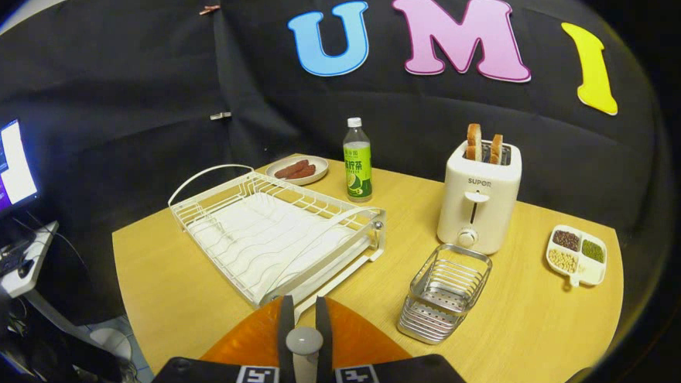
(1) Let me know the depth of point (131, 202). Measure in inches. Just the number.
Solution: 31.7
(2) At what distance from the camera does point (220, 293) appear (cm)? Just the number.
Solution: 34.6
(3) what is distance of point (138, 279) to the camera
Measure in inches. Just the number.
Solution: 14.6
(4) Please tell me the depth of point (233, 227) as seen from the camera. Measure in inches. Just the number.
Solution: 20.6
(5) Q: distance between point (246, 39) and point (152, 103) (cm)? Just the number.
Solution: 52.0
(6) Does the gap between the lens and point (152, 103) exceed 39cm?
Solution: yes
